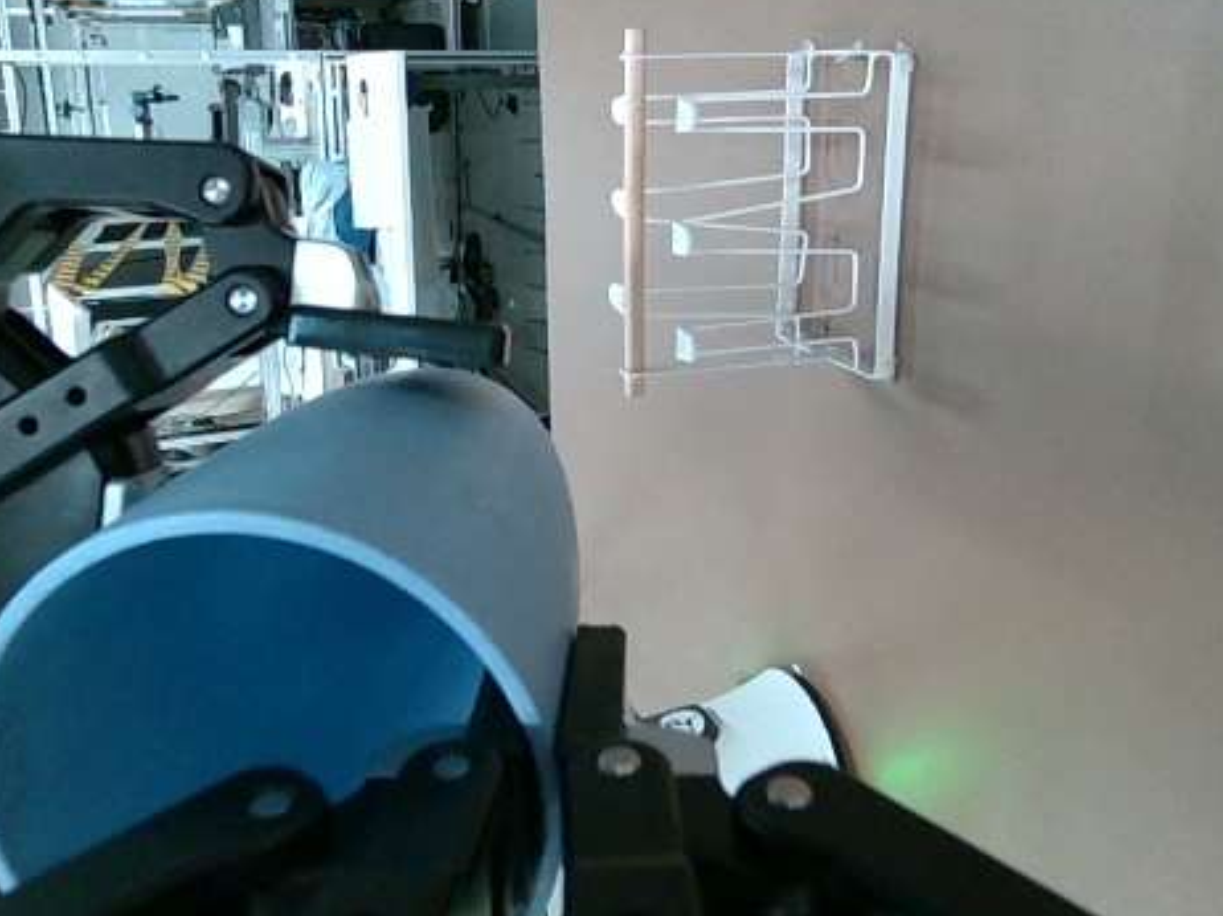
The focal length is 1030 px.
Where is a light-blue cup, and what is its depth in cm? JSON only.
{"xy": [305, 607], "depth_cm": 21.1}
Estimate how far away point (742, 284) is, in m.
0.909
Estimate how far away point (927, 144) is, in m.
0.680
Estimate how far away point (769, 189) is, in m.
0.855
